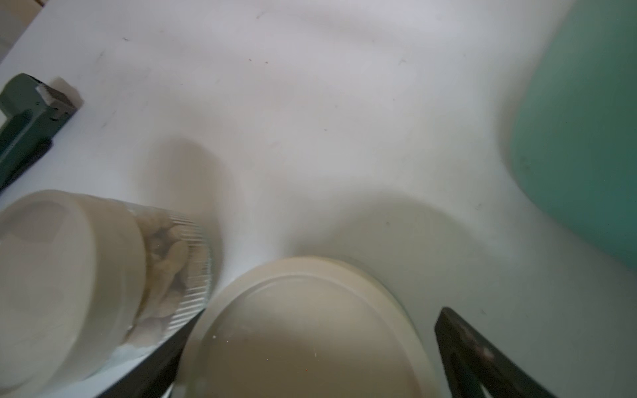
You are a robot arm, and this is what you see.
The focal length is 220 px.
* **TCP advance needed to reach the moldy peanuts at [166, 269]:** 0.02 m
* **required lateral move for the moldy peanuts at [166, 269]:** Left
